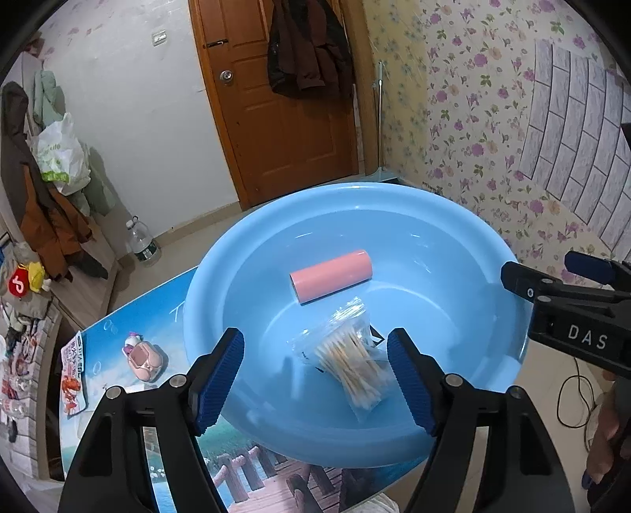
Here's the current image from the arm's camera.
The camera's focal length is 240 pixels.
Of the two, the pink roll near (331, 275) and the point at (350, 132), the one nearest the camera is the pink roll near (331, 275).
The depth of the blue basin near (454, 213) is 20.0 cm.
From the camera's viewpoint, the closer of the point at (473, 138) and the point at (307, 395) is the point at (307, 395).
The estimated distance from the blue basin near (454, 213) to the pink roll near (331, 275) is 14.0 cm.
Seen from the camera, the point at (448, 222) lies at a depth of 20.6 cm.
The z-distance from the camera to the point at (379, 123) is 125.4 cm.
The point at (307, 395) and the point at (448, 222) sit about 20.4 cm from each other.
